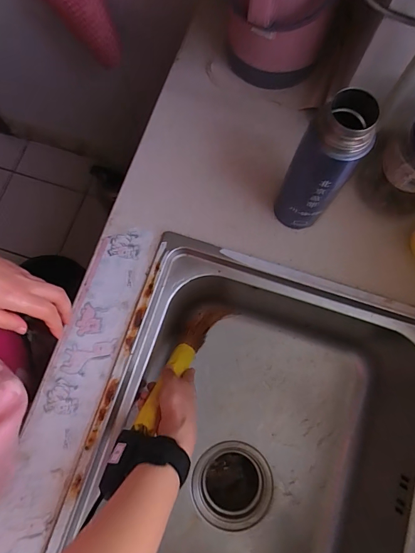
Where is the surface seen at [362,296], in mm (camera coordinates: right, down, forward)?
(212, 27, 505)

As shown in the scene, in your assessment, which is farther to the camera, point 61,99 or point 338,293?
point 61,99

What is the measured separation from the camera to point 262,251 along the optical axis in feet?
1.751

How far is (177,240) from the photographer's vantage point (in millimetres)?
523

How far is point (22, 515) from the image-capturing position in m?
0.446

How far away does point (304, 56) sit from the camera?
0.523 m

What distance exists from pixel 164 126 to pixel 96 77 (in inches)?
26.40

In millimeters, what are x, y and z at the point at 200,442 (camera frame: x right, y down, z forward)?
(-13, 291, 646)

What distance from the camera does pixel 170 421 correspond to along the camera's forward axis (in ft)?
1.383

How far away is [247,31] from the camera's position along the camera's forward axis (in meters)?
0.500

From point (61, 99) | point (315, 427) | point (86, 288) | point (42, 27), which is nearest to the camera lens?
point (86, 288)

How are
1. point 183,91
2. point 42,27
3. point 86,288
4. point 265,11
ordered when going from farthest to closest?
point 42,27 → point 183,91 → point 86,288 → point 265,11

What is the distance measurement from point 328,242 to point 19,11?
904 millimetres

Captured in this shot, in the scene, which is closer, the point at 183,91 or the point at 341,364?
the point at 183,91

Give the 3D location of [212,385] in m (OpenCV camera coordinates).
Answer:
(0.010, 0.199, 0.674)

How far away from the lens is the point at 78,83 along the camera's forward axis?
43.61 inches

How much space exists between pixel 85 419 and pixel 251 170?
417mm

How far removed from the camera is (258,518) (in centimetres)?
62.2

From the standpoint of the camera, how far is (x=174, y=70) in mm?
597

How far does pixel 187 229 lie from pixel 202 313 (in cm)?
19.6

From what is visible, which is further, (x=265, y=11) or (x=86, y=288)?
(x=86, y=288)

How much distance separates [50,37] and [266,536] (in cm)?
118.7

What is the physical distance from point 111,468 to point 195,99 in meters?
0.529
